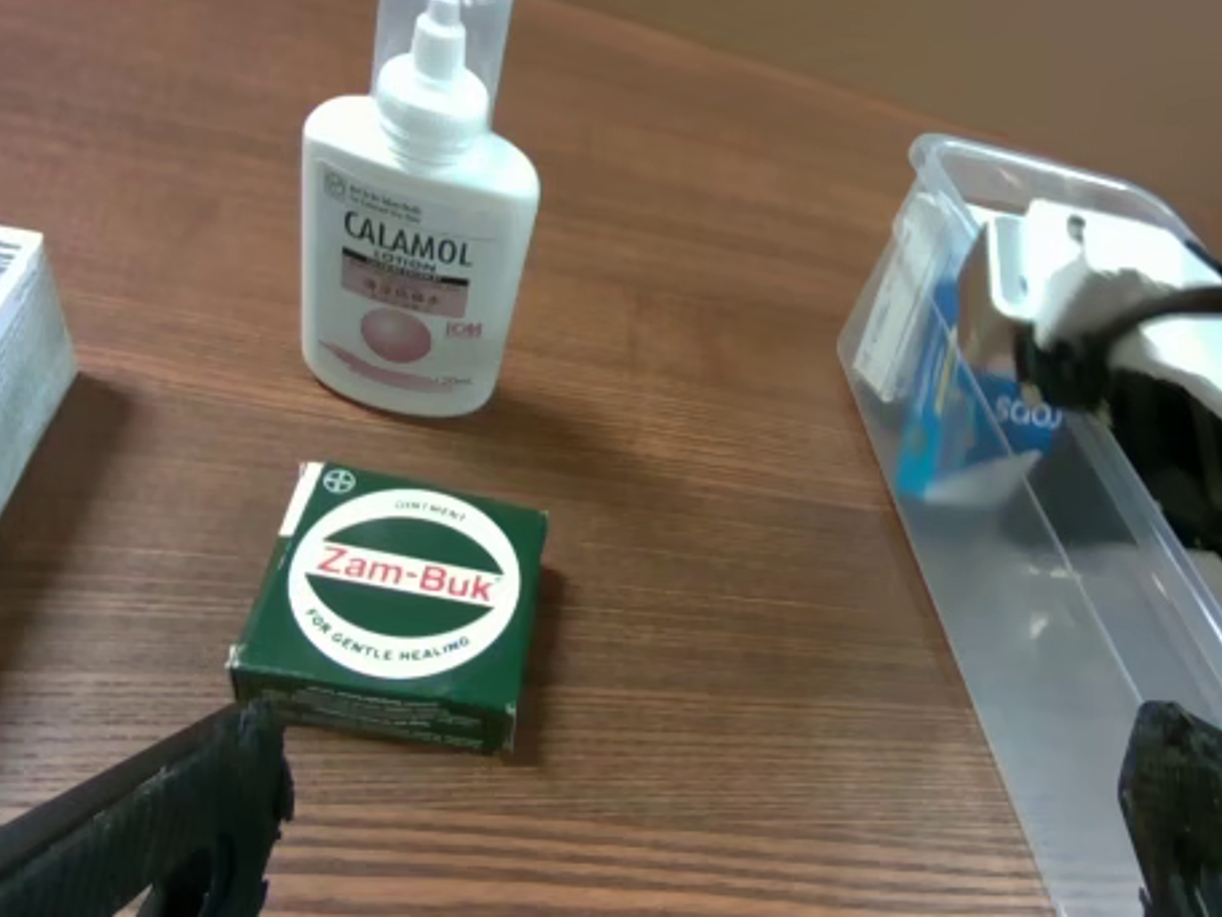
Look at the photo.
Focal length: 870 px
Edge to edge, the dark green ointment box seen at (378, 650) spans 6 centimetres.
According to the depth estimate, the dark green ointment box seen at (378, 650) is 20 centimetres from the camera.
